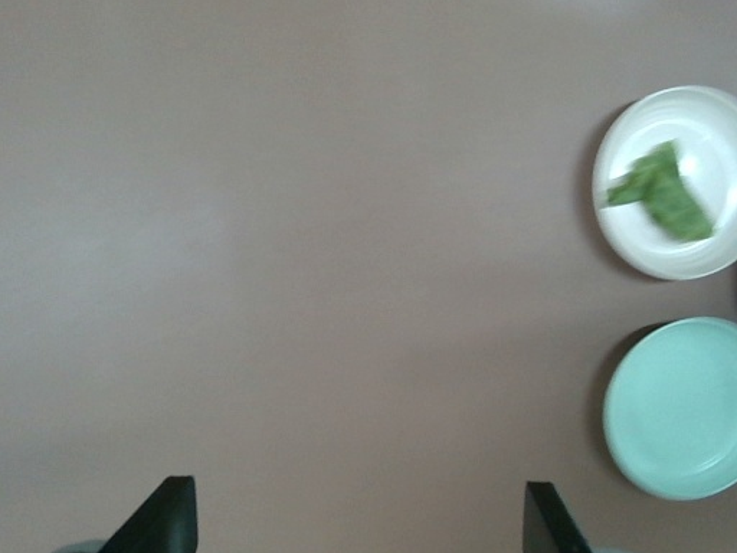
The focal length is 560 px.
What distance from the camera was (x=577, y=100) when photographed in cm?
58.1

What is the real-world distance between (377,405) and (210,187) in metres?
0.277

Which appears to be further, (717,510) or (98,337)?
(717,510)

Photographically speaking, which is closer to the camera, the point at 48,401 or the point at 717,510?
the point at 48,401

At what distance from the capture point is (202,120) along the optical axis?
559 millimetres

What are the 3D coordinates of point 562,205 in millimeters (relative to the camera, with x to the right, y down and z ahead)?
(206, -75, 585)

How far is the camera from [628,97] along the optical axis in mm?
583

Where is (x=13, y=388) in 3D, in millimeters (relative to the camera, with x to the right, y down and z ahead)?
(-348, 110, 558)

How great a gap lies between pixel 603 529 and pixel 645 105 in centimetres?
46.0

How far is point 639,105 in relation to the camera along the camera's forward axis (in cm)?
55.6

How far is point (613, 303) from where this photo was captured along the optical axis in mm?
592

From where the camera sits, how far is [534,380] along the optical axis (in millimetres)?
589

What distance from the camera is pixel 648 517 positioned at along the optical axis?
0.602 metres

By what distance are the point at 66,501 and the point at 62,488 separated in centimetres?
1.4

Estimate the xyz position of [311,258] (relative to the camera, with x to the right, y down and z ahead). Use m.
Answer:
(-0.057, -0.018, 0.570)

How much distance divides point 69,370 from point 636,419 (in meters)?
0.591

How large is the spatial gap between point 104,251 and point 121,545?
0.494m

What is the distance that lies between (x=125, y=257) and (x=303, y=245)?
0.173 m

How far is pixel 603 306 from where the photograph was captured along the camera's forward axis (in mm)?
591

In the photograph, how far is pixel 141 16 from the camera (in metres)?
0.554
